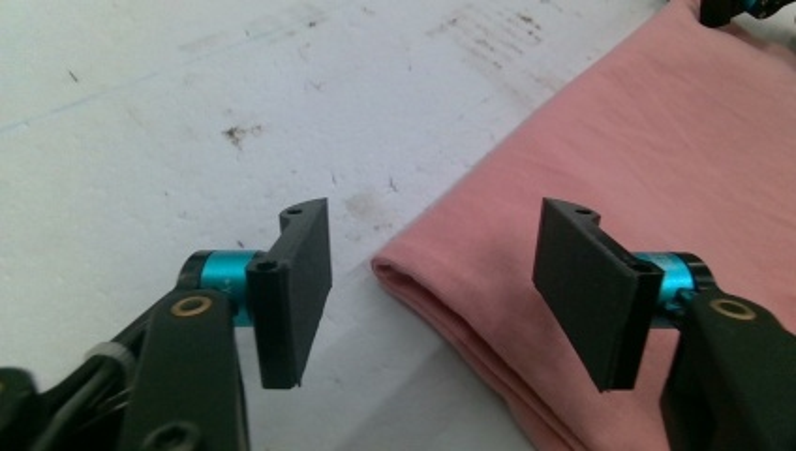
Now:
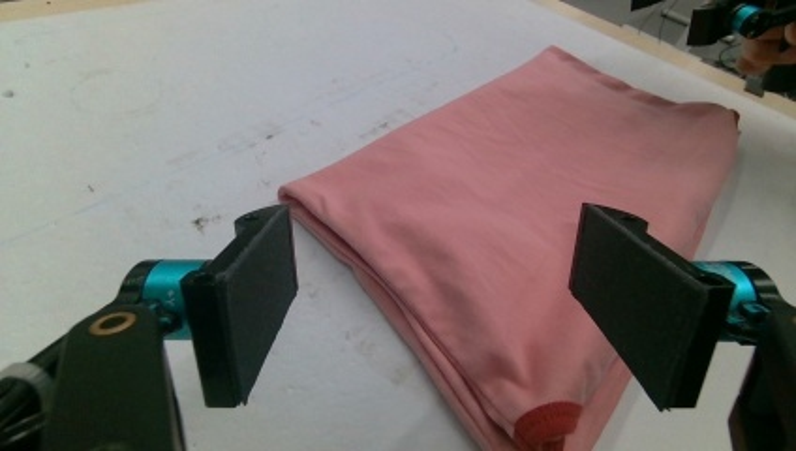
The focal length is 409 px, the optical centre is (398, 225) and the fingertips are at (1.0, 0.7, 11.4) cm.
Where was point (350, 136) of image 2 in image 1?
[414, 32]
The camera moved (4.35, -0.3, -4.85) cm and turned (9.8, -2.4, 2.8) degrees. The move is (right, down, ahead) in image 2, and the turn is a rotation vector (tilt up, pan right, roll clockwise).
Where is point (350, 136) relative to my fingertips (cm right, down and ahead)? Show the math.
Same point in image 1: (414, 32)
Lens distortion: small
With the camera's turn undone = (414, 32) rotated by (-9.8, 2.4, -2.8) degrees = (422, 111)
Shift in x = 422 - 350 = 72 px
Pixels from centre = 422 - 398 = 24 px
Depth = (focal length * move right - pixels from centre * move ahead) / shift = (409 * 4.35 - 24 * (-4.85)) / 72 = (1779.15 - (-116.4)) / 72 = 1895.55 / 72 = 26.3 cm
Right of the camera = (x - centre x) * depth / focal length = (350 - 398) * 26.3 / 409 = -3.1 cm
Down from the camera = (y - centre y) * depth / focal length = (136 - 225) * 26.3 / 409 = -5.7 cm
Offset = (right, down, depth) - fingertips = (-3.1, -5.7, 26.3) - (1.0, 0.7, 11.4) = (-4.1, -6.4, 14.9) cm
Between the fingers? no
